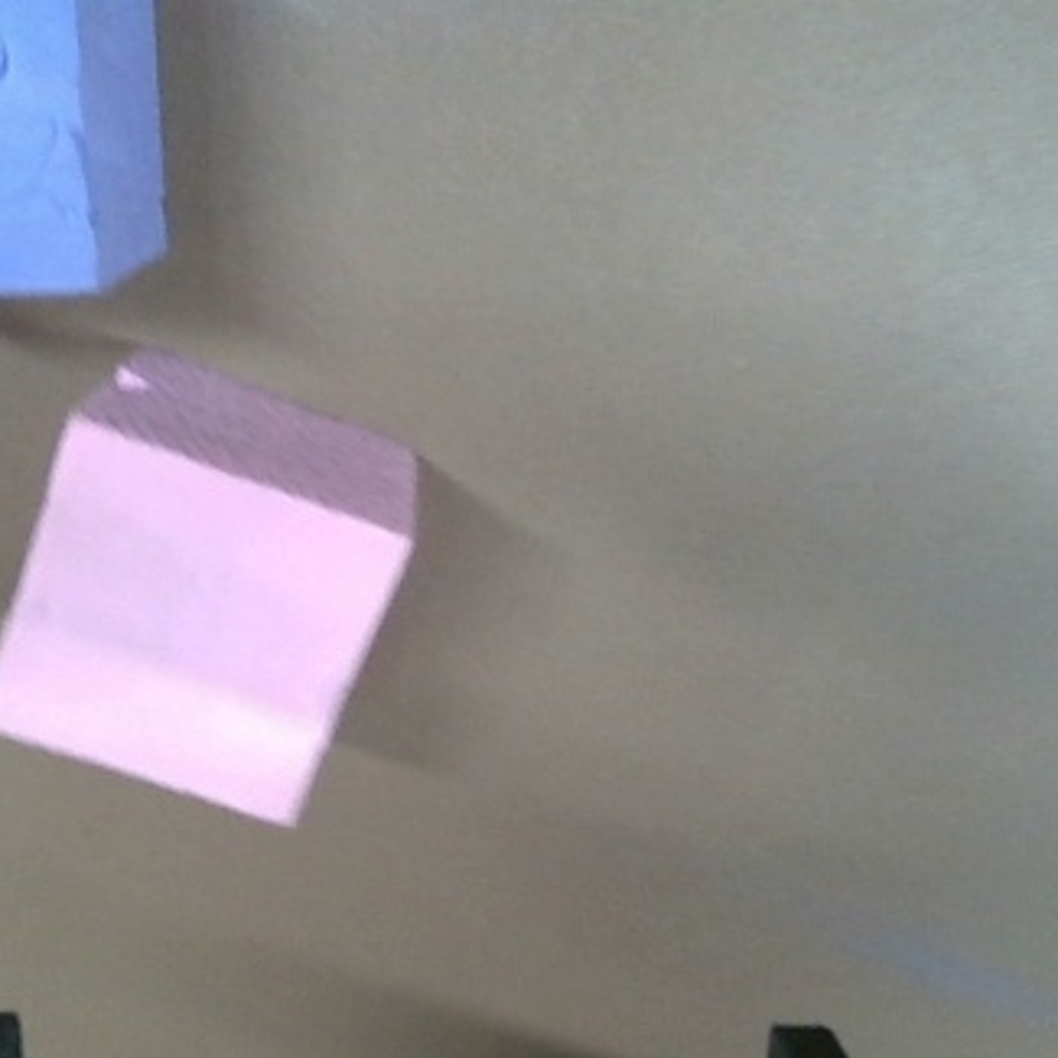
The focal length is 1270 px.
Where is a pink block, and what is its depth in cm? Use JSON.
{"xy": [200, 590], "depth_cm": 21.6}
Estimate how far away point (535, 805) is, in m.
0.30
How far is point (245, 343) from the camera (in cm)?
25.9
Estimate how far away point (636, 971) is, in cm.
32.5
